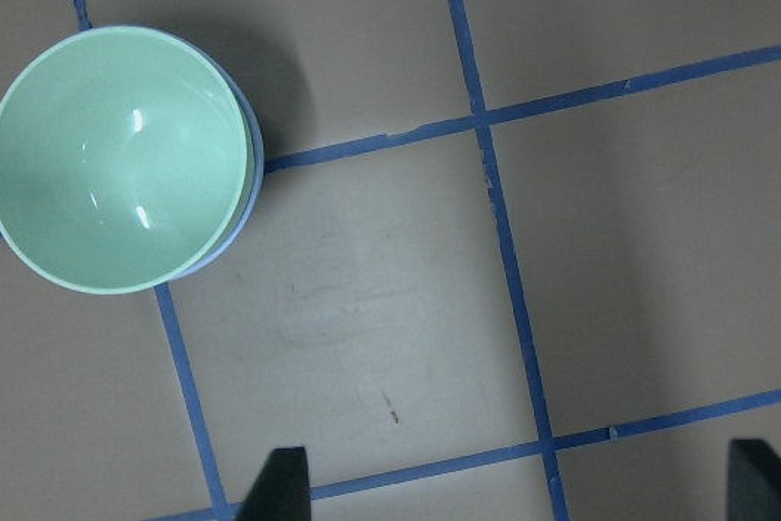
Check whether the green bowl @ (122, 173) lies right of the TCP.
no
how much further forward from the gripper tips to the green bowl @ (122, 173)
0.295 meters or so.
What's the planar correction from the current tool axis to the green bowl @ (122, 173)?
It's 0.234 meters to the left and 0.052 meters up.
